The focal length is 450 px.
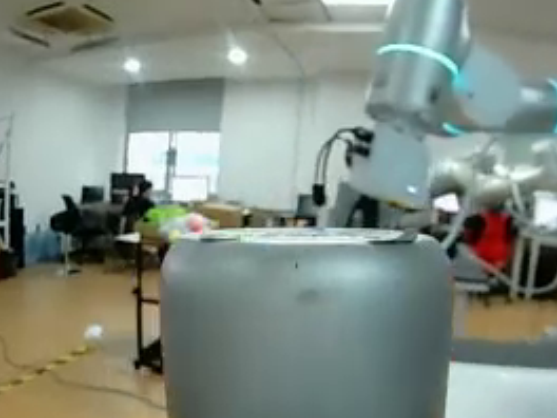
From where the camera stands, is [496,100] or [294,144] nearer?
[496,100]

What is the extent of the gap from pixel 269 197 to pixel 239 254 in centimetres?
498.3

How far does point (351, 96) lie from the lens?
481.6cm

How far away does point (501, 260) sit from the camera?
3.94 m

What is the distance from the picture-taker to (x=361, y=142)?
48.0 centimetres

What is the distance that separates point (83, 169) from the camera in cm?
533.4

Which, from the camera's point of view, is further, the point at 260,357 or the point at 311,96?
the point at 311,96

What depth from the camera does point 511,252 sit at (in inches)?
163.21

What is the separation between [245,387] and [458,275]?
1683 mm

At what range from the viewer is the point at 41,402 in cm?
177.1

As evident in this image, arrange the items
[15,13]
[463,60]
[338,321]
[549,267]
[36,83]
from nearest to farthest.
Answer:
[338,321]
[463,60]
[15,13]
[549,267]
[36,83]

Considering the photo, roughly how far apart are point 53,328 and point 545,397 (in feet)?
10.12

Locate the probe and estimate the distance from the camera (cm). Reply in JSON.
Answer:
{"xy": [304, 408], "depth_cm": 6.2}

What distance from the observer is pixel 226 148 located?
5.19 metres

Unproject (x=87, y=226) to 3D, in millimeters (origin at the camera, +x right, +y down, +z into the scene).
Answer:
(-2150, 180, 4712)

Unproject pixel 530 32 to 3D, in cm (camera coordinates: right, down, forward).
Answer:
(220.7, -161.7, 331.7)

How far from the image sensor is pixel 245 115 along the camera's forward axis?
514.1 cm

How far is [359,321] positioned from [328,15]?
4.11 metres
